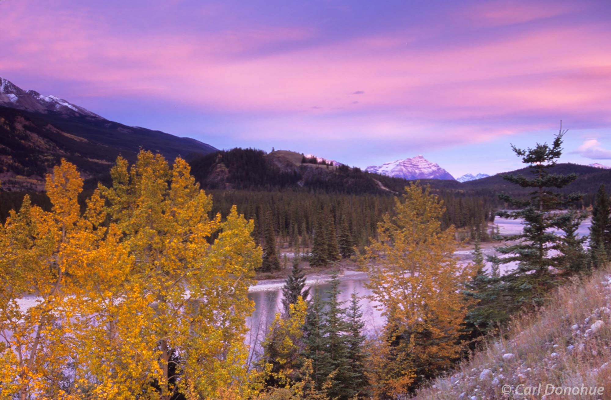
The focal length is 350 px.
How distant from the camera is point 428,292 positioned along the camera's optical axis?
1903 cm

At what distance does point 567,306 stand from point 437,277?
10.4 m

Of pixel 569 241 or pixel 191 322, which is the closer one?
pixel 191 322

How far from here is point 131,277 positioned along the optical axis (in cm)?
1260

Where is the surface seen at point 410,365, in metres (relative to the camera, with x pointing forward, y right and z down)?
(17.47, 5.20, 8.24)

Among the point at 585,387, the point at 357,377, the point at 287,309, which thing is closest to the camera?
the point at 585,387

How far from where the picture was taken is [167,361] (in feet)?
45.1

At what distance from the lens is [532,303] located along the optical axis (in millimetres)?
13953

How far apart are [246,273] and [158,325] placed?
13.6 feet

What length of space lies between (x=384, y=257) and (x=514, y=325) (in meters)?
64.2

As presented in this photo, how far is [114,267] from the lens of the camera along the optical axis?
35.7ft

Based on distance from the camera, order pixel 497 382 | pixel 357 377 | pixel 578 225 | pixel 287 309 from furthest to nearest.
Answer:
1. pixel 287 309
2. pixel 578 225
3. pixel 357 377
4. pixel 497 382

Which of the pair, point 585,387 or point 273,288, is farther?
point 273,288

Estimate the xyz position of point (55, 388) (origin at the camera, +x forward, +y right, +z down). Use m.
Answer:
(11.26, -7.99, 6.02)

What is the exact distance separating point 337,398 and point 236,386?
15.5 ft

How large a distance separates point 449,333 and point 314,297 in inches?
316

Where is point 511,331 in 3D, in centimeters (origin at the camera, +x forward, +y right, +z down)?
(1173, 686, 439)

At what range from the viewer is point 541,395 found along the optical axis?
5.77 m

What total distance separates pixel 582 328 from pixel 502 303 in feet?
32.7

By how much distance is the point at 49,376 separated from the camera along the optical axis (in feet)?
39.4

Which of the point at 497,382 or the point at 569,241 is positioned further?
the point at 569,241

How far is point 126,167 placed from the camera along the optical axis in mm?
14336

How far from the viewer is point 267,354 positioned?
15945mm
